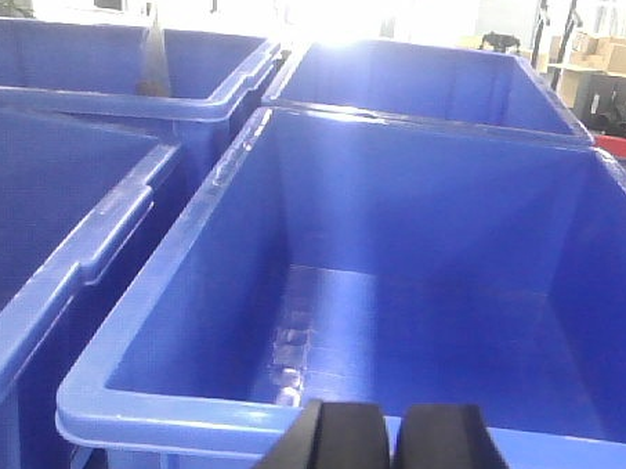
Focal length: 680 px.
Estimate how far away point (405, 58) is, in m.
1.05
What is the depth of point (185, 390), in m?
0.41
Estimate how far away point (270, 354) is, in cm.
59.8
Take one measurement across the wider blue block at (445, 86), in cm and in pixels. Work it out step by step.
True span: about 34.7 cm
Opposite edges: (283, 66), (560, 101)
Apparent span = sqrt((560 - 283)^2 + (101 - 66)^2) = 279 px
